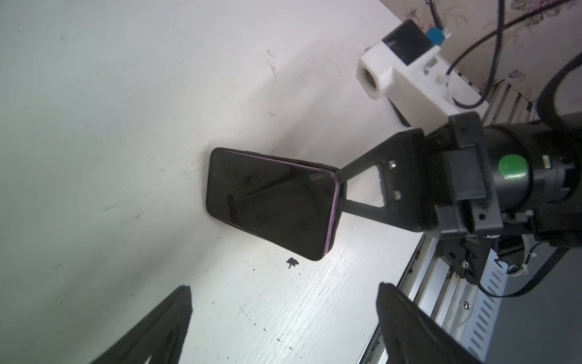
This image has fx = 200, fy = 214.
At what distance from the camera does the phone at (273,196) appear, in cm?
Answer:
Roughly 18.5 cm from the viewpoint.
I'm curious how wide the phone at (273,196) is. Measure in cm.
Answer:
It measures about 7.2 cm.
